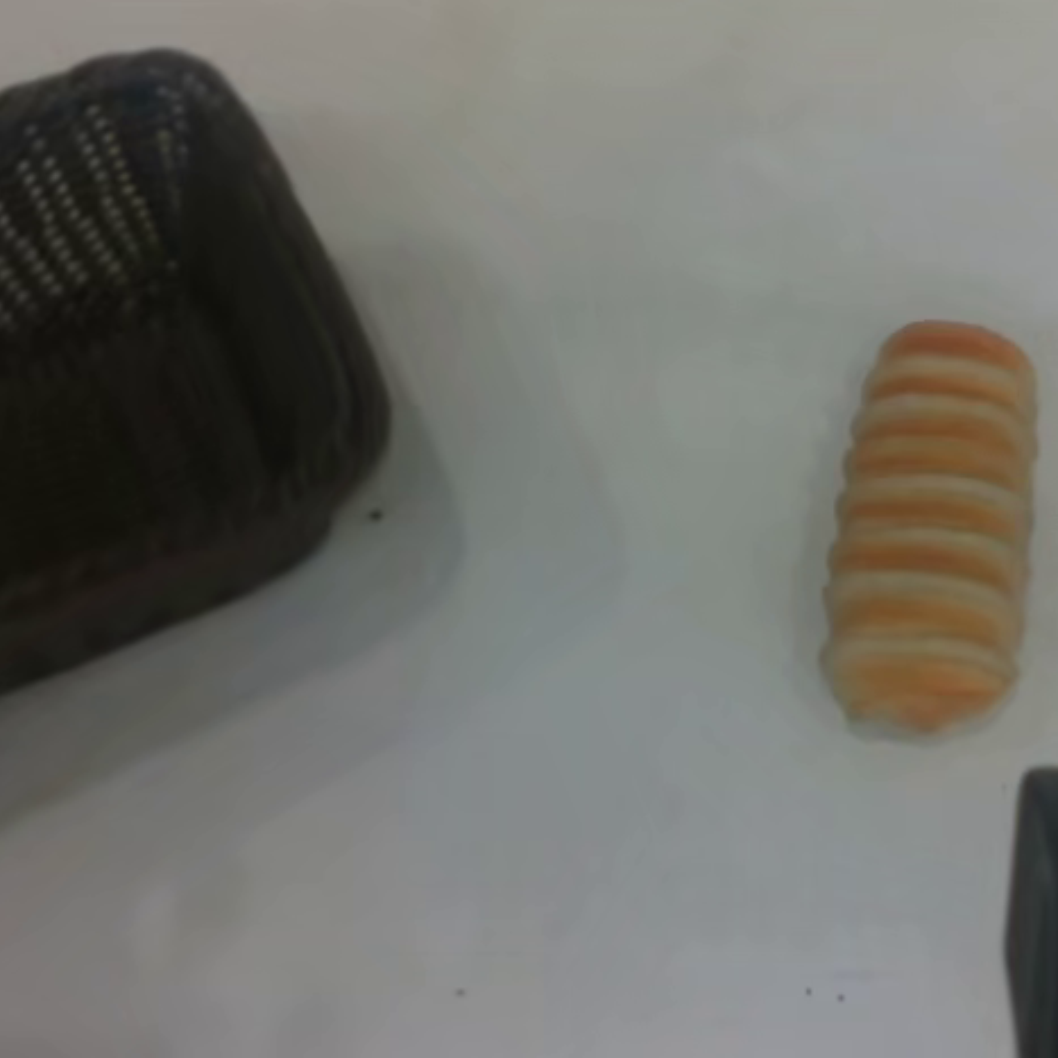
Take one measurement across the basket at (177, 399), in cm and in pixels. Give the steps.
Actual size ≈ 19.2 cm
Opposite edges: (176, 55), (176, 619)
Size in the image = 619 - 55 = 564 px
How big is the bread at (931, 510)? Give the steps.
Actual size ≈ 14.1 cm
Opposite edges: (915, 728), (945, 325)
Size in the image = √((945 - 915)² + (728 - 325)²) = 404 px
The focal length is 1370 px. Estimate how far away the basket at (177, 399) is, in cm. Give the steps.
Distance from the camera = focal length · actual size / size in the image = 1370 · 19.2 / 564 = 46.6 cm
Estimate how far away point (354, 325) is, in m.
0.448
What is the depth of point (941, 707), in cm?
42.6
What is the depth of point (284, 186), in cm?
45.5
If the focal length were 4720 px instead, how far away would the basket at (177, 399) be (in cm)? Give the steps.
Distance from the camera = focal length · actual size / size in the image = 4720 · 19.2 / 564 = 160.7 cm
